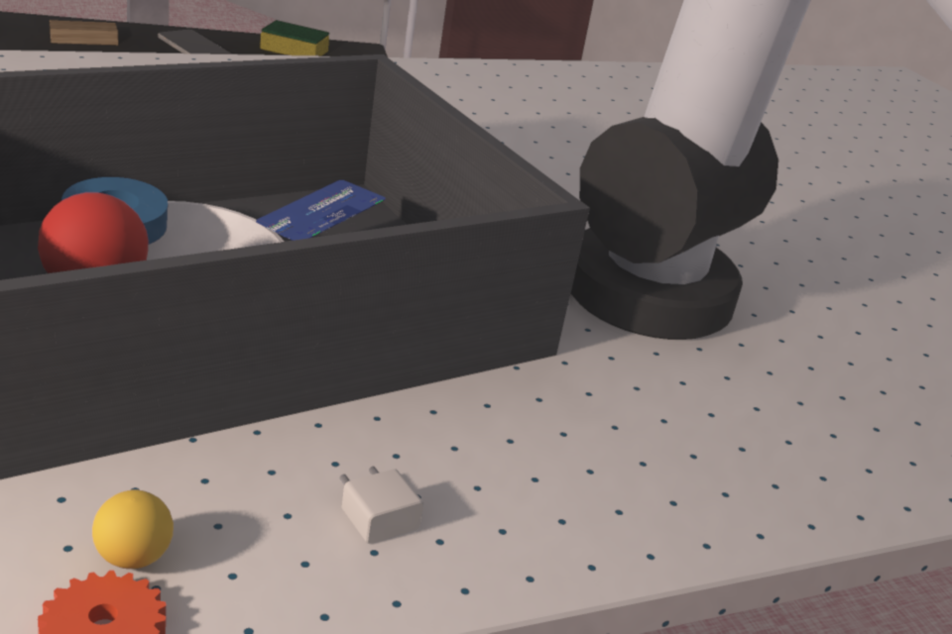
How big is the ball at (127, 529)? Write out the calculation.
Physical size ~ 3.9 cm
Edges: (92, 529), (173, 529)
Apparent size = 173 - 92 = 81 px
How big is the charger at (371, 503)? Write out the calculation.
Physical size ~ 4.0 cm
Edges: (345, 512), (414, 491)
Apparent size = sqrt((414 - 345)**2 + (512 - 491)**2) = 72 px
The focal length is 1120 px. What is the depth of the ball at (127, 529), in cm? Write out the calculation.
Depth = focal length * physical size / apparent size = 1120 * 3.9 / 81 = 53.9 cm
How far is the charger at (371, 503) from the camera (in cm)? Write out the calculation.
Depth = focal length * physical size / apparent size = 1120 * 4.0 / 72 = 62.2 cm
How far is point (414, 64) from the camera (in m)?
1.31
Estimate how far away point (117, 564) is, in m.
0.56
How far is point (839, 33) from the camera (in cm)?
266.4
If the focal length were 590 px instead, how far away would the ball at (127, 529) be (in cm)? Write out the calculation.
Depth = focal length * physical size / apparent size = 590 * 3.9 / 81 = 28.4 cm
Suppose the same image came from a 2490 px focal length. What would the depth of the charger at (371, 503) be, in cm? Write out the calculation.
Depth = focal length * physical size / apparent size = 2490 * 4.0 / 72 = 138.3 cm
